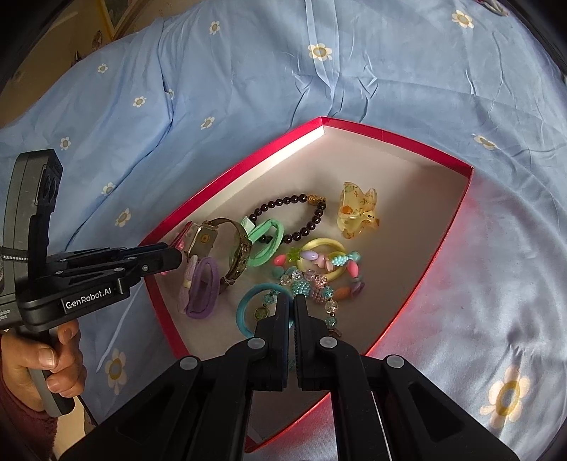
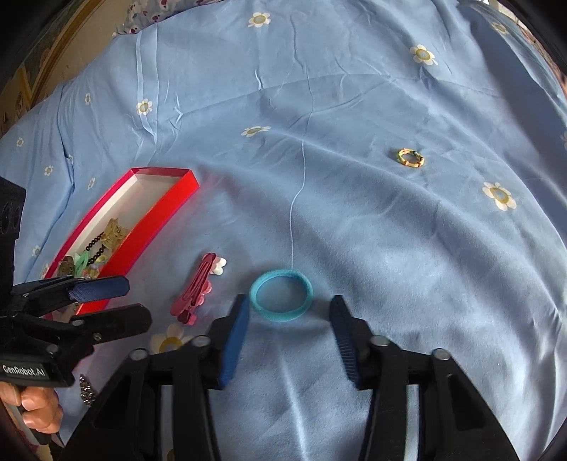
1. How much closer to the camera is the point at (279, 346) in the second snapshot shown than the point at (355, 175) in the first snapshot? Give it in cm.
9.6
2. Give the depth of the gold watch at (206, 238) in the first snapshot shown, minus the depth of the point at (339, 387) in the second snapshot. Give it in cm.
8.3
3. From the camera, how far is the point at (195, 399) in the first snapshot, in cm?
5.4
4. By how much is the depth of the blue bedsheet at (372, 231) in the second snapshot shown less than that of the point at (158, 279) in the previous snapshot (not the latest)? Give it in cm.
4.6
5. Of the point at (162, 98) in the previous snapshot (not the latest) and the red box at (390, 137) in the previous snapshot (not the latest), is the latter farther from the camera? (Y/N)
N.
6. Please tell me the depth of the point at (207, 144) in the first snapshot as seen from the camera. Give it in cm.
39.1
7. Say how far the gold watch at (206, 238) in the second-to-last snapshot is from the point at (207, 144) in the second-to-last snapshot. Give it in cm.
30.8
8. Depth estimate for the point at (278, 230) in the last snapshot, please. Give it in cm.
16.4
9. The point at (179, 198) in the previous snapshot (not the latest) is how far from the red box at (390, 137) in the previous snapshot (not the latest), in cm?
29.1
